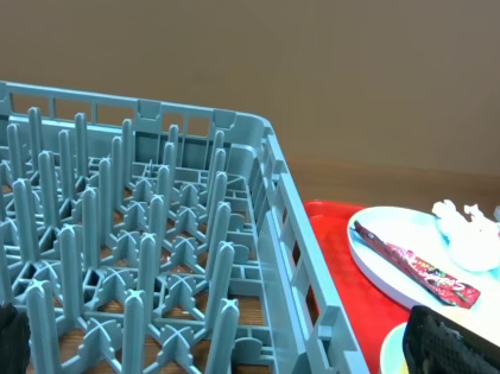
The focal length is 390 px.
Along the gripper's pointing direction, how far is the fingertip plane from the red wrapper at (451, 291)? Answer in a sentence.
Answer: I'd say 22.1 centimeters.
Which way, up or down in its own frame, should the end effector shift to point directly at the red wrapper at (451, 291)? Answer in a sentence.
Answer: You'd move down.
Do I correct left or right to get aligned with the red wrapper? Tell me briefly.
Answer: Right.
